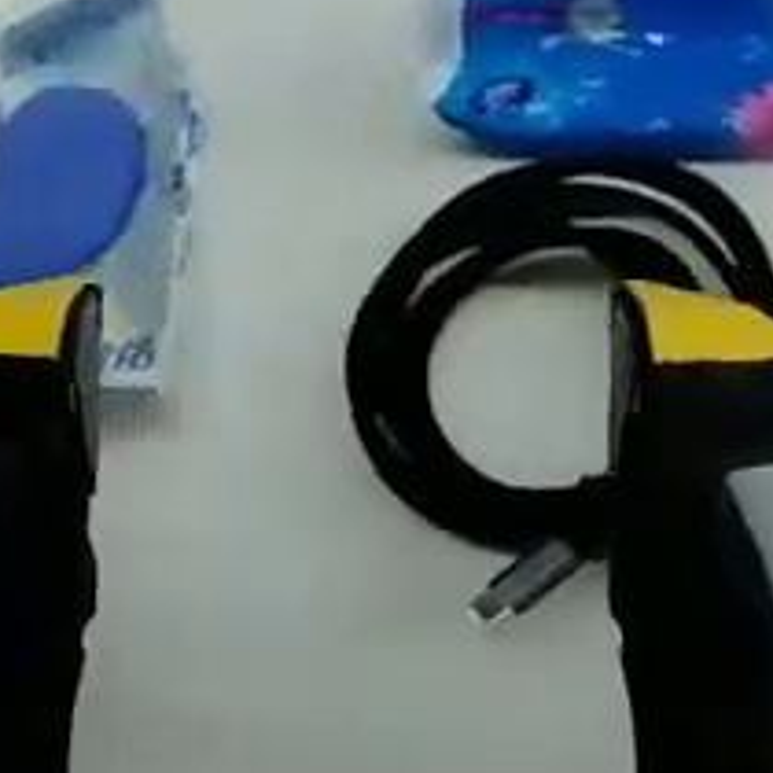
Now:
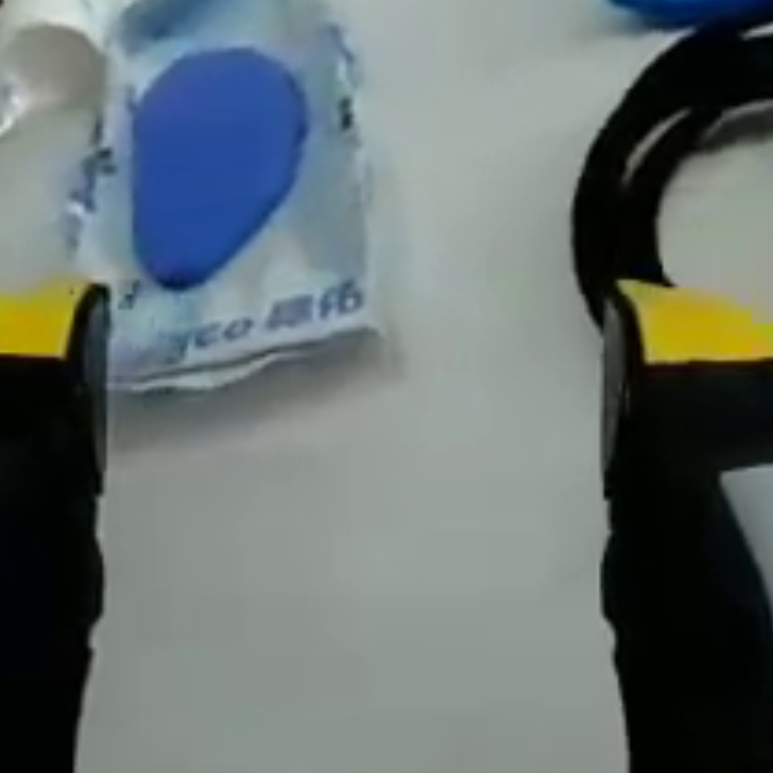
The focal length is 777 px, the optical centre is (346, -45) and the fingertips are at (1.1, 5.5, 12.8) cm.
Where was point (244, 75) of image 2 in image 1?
[99, 117]
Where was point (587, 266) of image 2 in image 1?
[357, 374]
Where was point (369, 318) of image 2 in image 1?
[156, 377]
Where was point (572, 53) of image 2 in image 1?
[397, 162]
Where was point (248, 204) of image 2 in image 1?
[78, 245]
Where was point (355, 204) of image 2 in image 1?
[168, 266]
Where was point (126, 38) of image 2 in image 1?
[5, 56]
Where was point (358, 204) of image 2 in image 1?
[171, 267]
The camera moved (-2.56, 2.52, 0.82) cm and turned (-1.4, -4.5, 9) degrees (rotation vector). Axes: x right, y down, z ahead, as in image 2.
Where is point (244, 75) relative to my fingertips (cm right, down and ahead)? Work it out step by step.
In image 1: (99, 117)
Lens distortion: too large to triangulate
Estimated depth ~ 29.8 cm
Right of the camera = (x - centre x) * depth / focal length = (244 - 346) * 29.8 / 777 = -3.9 cm
Down from the camera = (y - centre y) * depth / focal length = (75 - (-45)) * 29.8 / 777 = 4.6 cm
Offset = (right, down, depth) - fingertips = (-3.9, 4.6, 29.8) - (1.1, 5.5, 12.8) = (-5.0, -0.9, 17.0) cm
Is that point where the fingertips would close? no
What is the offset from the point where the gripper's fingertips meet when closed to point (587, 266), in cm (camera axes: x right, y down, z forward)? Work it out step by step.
In image 1: (357, 374)
Lens distortion: too large to triangulate
Estimated depth ~ 17.7 cm
Right of the camera ~ 6.0 cm
Down from the camera ~ 7.8 cm
Offset = (right, down, depth) - fingertips = (6.0, 7.8, 17.7) - (1.1, 5.5, 12.8) = (4.9, 2.3, 4.9) cm
Is that point where the fingertips would close? no
